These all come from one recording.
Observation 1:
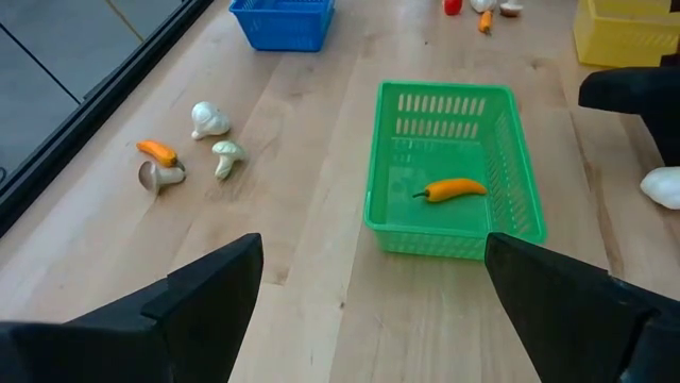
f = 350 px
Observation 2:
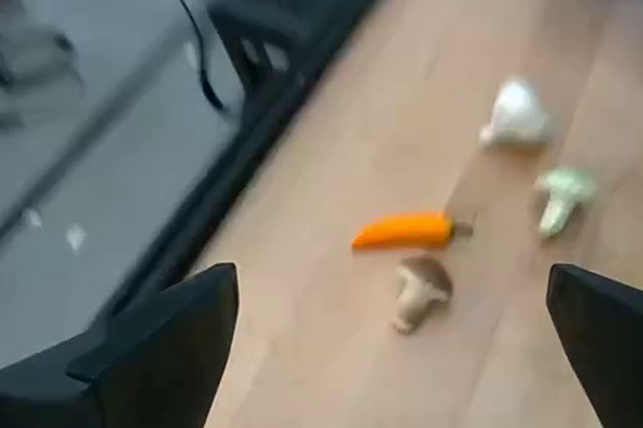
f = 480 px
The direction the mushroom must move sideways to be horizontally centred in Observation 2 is left.
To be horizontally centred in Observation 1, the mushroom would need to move right.
